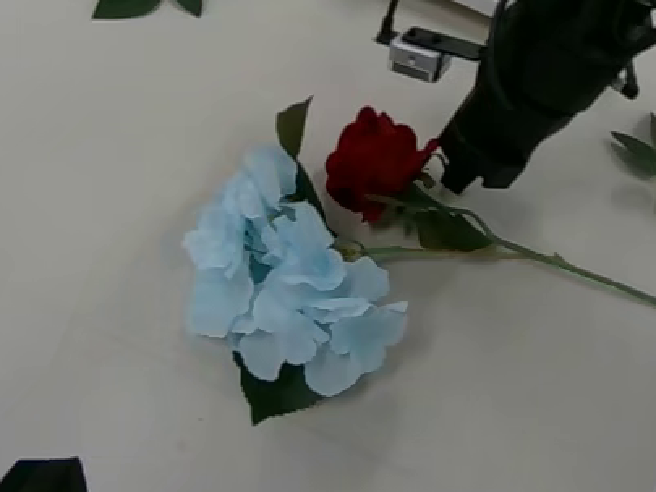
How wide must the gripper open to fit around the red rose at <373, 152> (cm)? About 6.1 cm
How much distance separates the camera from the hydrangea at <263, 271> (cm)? About 40.3 cm
